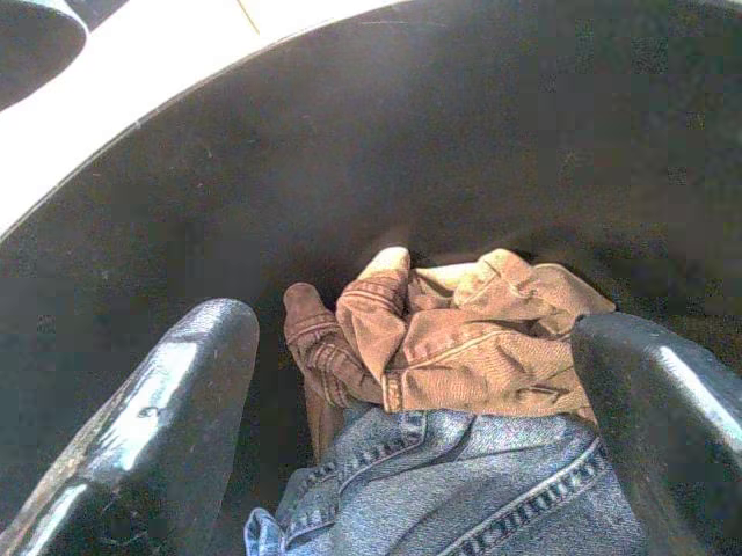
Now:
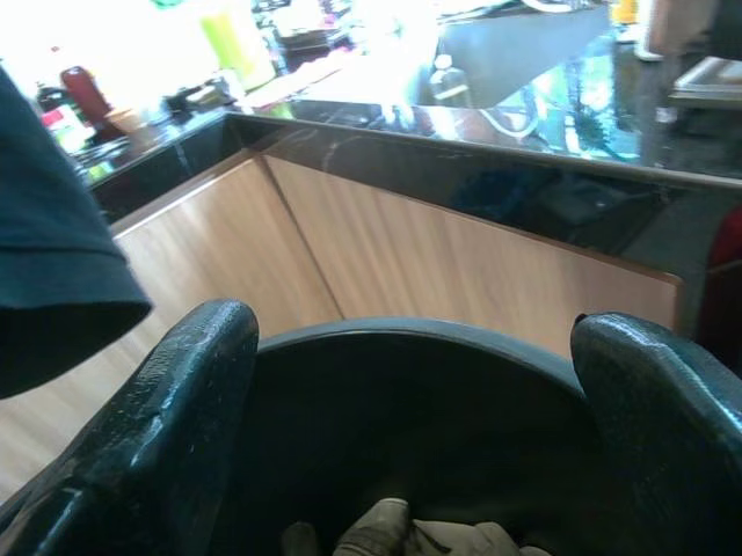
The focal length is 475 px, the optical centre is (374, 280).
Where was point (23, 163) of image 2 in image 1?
out of view
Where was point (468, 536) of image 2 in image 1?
[473, 271]
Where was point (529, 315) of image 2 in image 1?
hidden
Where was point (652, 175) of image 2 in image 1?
out of view
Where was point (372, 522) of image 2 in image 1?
[374, 272]
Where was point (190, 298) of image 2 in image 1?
hidden
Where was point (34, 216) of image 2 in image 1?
out of view
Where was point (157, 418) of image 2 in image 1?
on the gripper
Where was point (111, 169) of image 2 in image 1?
out of view
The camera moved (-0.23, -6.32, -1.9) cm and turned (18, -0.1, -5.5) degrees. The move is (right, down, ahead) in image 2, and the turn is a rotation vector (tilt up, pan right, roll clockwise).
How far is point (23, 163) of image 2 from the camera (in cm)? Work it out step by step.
Same point in image 1: out of view, so can't triangulate
Depth ~ 18.8 cm
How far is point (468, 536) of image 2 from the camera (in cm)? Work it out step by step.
Same point in image 1: (473, 271)
Lens distortion: small
Corrected for the turn = (473, 271) rotated by (-18, 0.1, 5.5) degrees = (472, 435)
Disparity in y = 435 - 536 = -101 px
Pixels from centre = 435 - 280 = 155 px
Depth = (focal length * move down - pixels from centre * move ahead) / disparity = (475 * (-6.32) - 155 * (-1.9)) / (-101) = (-3002 - (-294.5)) / (-101) = -2707.5 / (-101) = 26.8 cm
